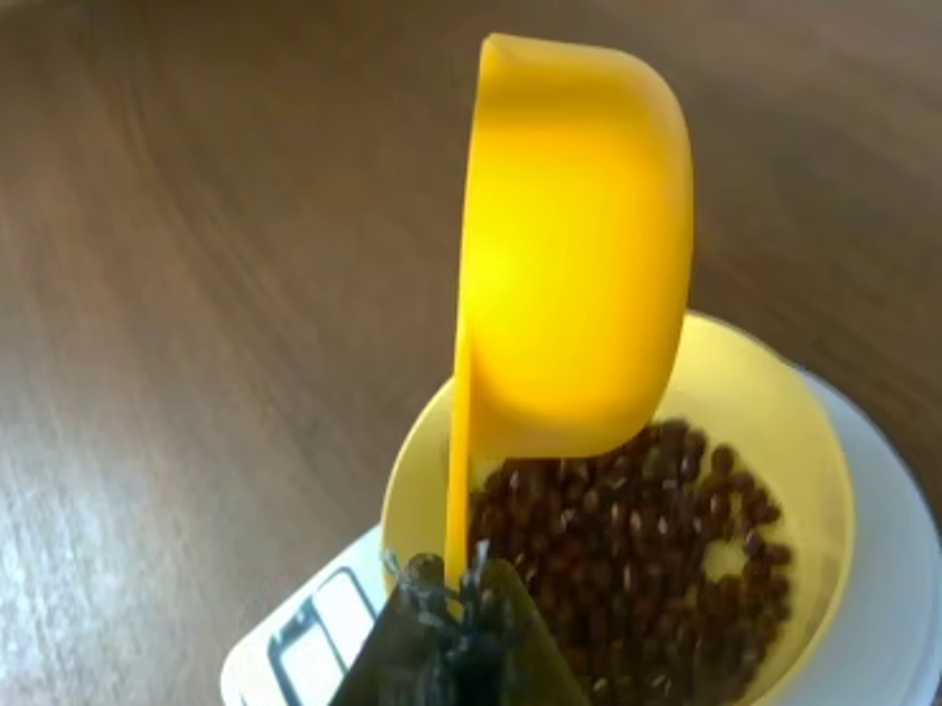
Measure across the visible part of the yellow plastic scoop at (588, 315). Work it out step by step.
Real size ≈ 2.9 cm
Edges: (460, 307), (680, 322)
Size in the image = √((680 - 460)² + (322 - 307)²) = 221 px
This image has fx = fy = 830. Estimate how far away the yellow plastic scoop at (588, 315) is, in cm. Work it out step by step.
Depth = focal length × real size / size in the image = 830 × 2.9 / 221 = 10.9 cm
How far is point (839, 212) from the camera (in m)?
0.34
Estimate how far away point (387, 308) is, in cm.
39.2
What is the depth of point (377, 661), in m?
0.07
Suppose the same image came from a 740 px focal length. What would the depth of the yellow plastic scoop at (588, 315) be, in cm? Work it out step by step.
Depth = focal length × real size / size in the image = 740 × 2.9 / 221 = 9.7 cm
